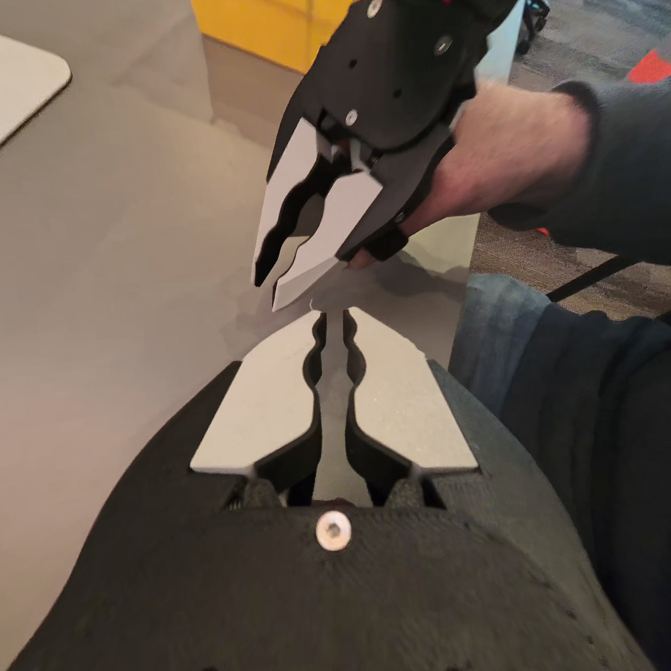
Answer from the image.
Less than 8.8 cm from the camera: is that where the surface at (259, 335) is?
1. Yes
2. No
2
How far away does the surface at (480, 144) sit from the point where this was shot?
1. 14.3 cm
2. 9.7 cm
1
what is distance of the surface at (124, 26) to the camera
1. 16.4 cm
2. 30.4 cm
2
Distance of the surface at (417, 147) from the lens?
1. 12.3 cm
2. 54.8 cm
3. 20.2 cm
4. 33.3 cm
1
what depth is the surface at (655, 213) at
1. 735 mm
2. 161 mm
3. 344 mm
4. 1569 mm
2
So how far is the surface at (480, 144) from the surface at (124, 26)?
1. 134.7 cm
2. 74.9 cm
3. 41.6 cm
3
